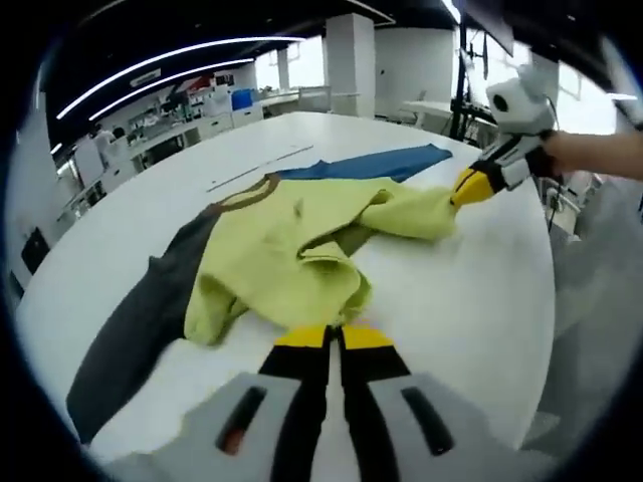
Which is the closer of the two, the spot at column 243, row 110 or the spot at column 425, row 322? spot at column 425, row 322
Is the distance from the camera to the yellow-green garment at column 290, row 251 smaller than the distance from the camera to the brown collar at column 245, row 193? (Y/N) Y
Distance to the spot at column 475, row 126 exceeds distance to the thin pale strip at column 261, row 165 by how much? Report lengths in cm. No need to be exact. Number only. 107
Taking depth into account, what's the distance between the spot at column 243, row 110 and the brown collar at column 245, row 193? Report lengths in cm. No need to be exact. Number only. 229
